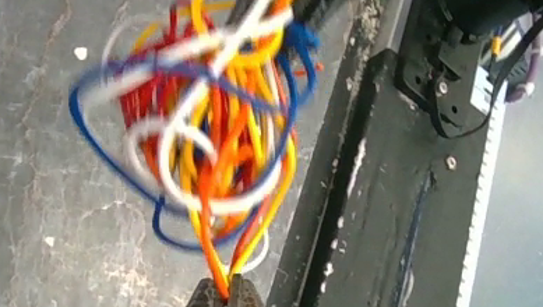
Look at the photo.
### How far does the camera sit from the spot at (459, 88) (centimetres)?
46.8 centimetres

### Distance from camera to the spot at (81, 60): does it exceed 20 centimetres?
Yes

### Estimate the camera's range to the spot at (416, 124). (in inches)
17.4 inches

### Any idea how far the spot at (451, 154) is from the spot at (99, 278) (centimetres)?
28.1 centimetres

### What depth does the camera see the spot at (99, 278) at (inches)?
11.2 inches

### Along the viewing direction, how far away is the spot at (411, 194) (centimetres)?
42.2 centimetres

